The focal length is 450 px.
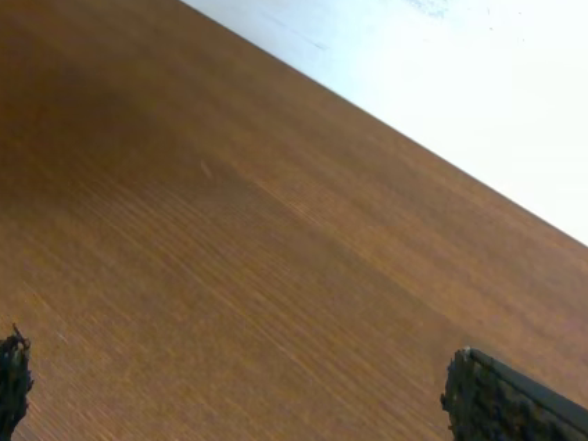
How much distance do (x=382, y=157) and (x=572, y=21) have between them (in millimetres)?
172

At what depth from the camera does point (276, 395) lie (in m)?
0.30

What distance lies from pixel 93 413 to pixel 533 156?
0.39 meters

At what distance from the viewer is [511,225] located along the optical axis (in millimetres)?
425

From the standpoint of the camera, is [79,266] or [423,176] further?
[423,176]

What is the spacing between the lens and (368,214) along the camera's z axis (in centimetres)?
39.5

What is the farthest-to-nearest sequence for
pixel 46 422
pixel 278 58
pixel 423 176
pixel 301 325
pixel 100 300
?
1. pixel 278 58
2. pixel 423 176
3. pixel 301 325
4. pixel 100 300
5. pixel 46 422

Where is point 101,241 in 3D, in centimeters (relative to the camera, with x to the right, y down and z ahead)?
(-14.4, 1.6, 32.4)

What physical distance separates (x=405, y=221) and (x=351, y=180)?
0.06 m

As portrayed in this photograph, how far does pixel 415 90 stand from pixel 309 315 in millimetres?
229

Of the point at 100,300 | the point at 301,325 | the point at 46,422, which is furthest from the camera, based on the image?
the point at 301,325

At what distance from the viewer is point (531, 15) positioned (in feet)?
1.09

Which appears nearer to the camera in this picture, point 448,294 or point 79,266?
point 79,266

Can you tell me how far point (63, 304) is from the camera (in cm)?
29.4

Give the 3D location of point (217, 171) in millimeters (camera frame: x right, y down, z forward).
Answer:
(-67, -42, 383)

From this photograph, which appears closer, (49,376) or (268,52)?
(49,376)

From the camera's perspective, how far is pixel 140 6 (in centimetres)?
47.6

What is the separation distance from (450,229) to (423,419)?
0.535 ft

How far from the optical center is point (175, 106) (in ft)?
1.35

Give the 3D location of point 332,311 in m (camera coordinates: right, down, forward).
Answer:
(0.027, 0.067, 0.340)

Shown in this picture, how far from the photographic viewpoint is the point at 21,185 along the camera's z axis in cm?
33.2

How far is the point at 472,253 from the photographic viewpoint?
0.40m

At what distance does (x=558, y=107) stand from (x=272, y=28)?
26.6cm
